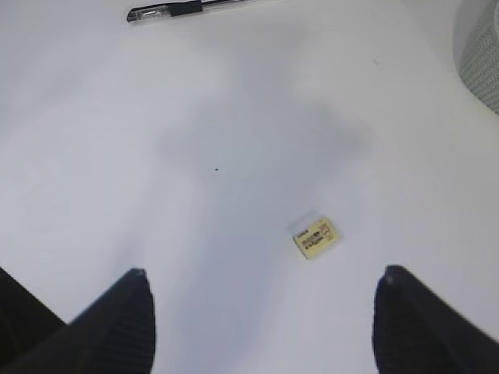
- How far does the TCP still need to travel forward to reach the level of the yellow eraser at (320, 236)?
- Still 9.9 inches.
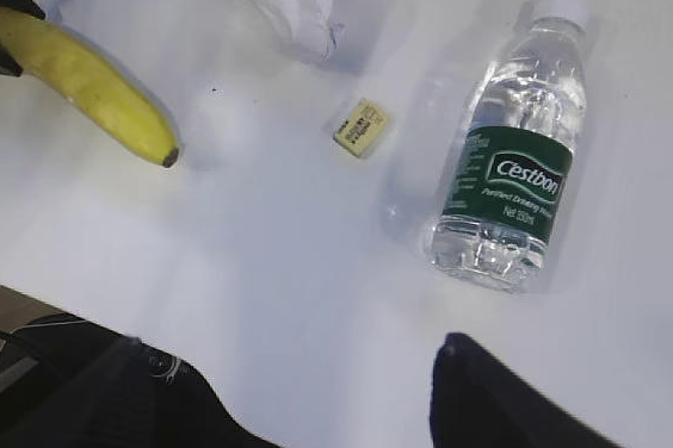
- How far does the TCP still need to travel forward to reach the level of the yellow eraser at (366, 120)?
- Still 10.4 inches.
